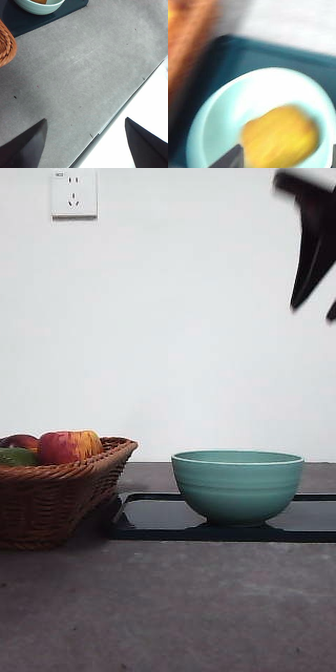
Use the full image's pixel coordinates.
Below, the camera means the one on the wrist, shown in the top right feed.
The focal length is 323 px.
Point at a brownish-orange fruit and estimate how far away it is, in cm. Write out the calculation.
Position in the image: (279, 138)
Edges: (265, 114), (292, 166)
Size in the image = sqrt((292 - 265)**2 + (166 - 114)**2) = 59 px
True size ~ 4.9 cm
Distance from the camera = focal length * true size / size in the image = 323 * 4.9 / 59 = 26.8 cm
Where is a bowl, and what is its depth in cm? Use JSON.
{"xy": [263, 88], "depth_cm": 29.8}
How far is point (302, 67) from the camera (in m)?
0.341
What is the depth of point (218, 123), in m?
0.294
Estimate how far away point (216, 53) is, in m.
0.372
